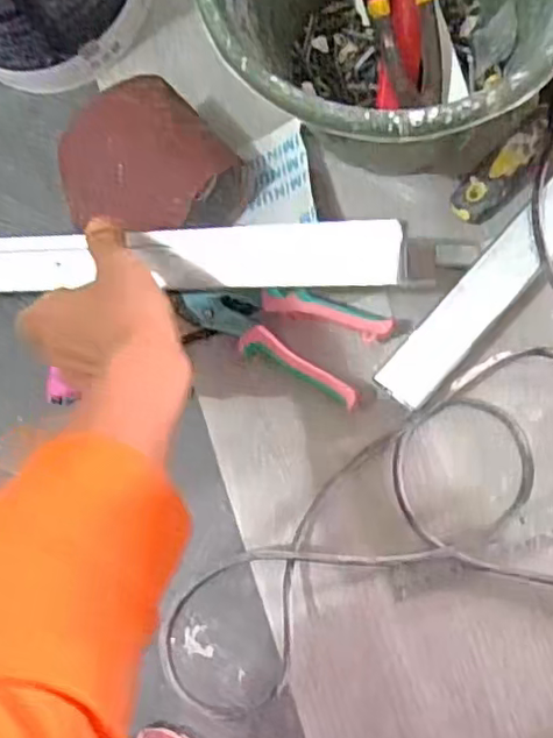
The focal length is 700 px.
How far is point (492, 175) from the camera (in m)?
0.51
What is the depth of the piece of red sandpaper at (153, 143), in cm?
54.2
